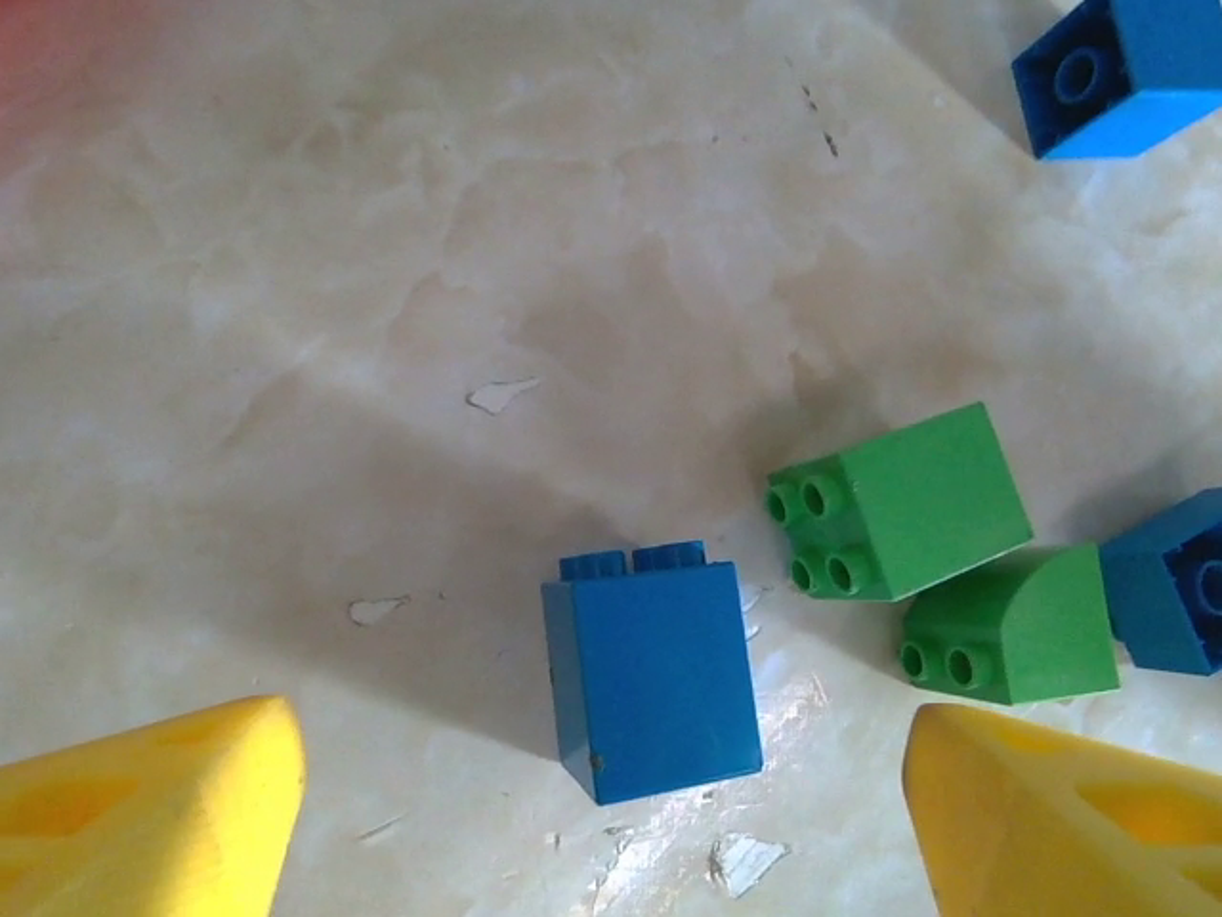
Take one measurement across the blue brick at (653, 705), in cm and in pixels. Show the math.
True size ≈ 4.6 cm
Endpoints: (633, 553), (666, 792)
Size in pixels = √((666 - 633)² + (792 - 553)²) = 241 px
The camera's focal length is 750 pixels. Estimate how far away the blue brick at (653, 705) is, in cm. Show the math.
Depth = focal length · true size / size in pixels = 750 · 4.6 / 241 = 14.3 cm
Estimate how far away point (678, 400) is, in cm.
17.7
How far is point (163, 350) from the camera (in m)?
0.150
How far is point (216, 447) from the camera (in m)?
0.150
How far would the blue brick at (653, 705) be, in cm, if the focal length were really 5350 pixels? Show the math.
Depth = focal length · true size / size in pixels = 5350 · 4.6 / 241 = 102.1 cm
